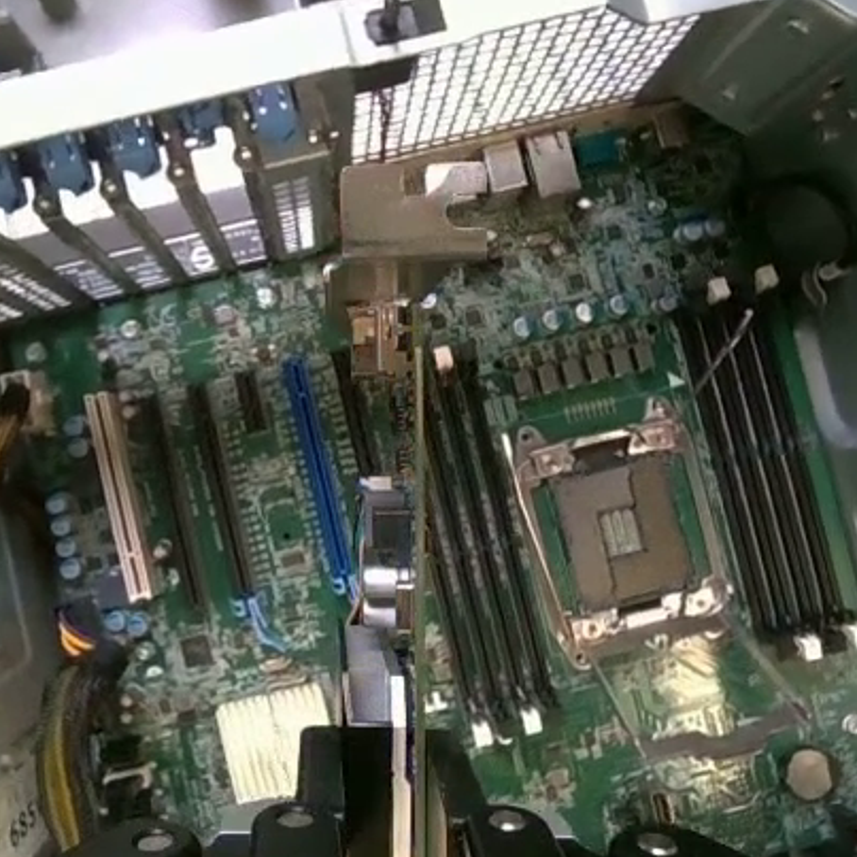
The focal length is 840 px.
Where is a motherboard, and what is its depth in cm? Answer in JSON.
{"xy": [641, 613], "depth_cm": 34.0}
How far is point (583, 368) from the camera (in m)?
0.34
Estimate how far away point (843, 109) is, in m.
0.28
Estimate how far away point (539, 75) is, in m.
0.26
